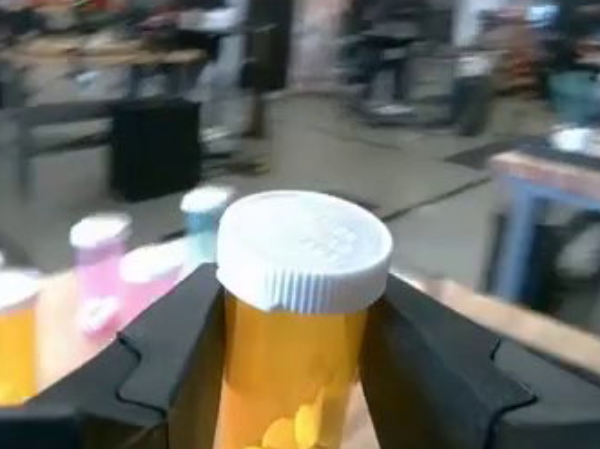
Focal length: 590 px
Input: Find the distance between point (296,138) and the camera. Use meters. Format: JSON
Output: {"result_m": 4.99}
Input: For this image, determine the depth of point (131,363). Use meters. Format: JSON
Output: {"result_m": 0.07}
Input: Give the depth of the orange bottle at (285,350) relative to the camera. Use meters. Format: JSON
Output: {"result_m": 0.09}
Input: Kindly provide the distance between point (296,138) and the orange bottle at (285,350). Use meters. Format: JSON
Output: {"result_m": 4.96}
